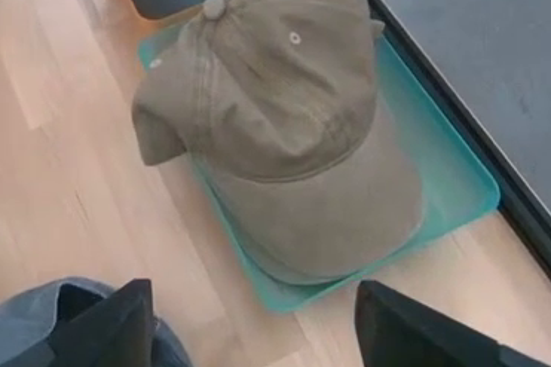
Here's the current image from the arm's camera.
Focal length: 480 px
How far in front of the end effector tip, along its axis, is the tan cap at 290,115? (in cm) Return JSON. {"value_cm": 22.1}
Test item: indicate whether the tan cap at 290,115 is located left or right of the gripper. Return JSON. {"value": "right"}
